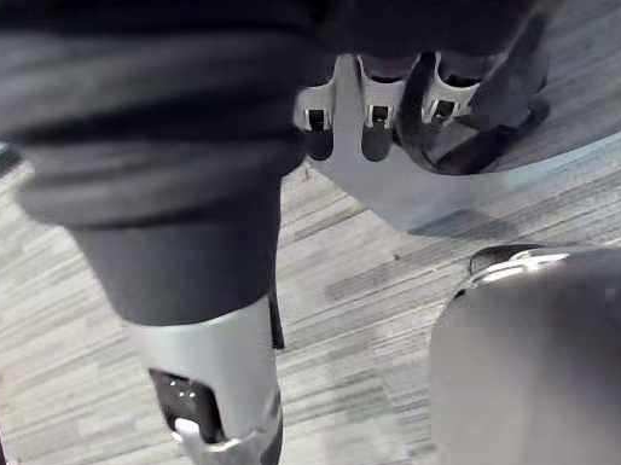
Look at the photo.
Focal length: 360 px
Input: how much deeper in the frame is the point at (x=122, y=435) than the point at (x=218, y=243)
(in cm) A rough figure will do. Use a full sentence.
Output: From the camera, the point at (x=122, y=435) is more distant than the point at (x=218, y=243) by 77 cm.
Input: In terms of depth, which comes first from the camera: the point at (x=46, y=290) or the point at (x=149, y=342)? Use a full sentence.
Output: Of the point at (x=149, y=342) and the point at (x=46, y=290), the one nearer the lens is the point at (x=149, y=342).
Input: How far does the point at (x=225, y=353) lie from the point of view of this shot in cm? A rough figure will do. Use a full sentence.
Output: The point at (x=225, y=353) sits 6 cm from the camera.
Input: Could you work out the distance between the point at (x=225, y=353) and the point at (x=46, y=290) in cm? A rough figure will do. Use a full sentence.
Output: The 3D distance between the point at (x=225, y=353) and the point at (x=46, y=290) comes to 114 cm.
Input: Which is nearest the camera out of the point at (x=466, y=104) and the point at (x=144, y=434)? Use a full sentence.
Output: In this photo, of the point at (x=466, y=104) and the point at (x=144, y=434), the one closer to the camera is the point at (x=466, y=104).
